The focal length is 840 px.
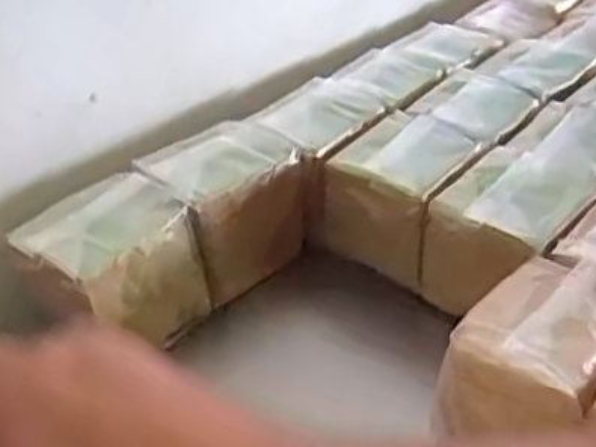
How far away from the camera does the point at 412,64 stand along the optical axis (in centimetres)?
95.4

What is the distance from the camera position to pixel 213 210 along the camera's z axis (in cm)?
75.0

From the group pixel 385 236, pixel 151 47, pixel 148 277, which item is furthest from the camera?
pixel 151 47

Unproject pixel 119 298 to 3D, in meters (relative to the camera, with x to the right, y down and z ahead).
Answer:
(-0.146, 0.061, 0.689)

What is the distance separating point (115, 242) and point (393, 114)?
1.057 feet

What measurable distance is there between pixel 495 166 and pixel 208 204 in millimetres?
267

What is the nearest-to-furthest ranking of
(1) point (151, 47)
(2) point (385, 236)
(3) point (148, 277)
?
(3) point (148, 277) → (2) point (385, 236) → (1) point (151, 47)

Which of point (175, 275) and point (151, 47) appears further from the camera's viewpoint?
point (151, 47)

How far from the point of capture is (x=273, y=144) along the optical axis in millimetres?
806

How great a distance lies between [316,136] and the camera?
844mm

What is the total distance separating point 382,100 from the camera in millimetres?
877

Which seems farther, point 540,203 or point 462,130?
point 462,130

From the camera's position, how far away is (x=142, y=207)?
0.719m

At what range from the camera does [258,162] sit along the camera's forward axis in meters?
0.786

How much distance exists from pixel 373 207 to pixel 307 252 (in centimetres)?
9.0

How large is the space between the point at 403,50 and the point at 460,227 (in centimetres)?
34.3

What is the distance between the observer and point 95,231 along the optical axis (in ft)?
2.317

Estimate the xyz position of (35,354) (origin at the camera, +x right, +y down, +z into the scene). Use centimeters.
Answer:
(-7.6, 3.8, 24.2)

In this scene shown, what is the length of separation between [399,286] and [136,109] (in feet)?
4.169

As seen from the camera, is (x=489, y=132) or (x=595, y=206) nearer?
(x=595, y=206)

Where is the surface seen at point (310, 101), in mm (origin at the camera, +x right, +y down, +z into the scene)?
(12, -124, 861)

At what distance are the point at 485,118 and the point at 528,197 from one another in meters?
0.135

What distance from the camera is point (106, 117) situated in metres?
1.900
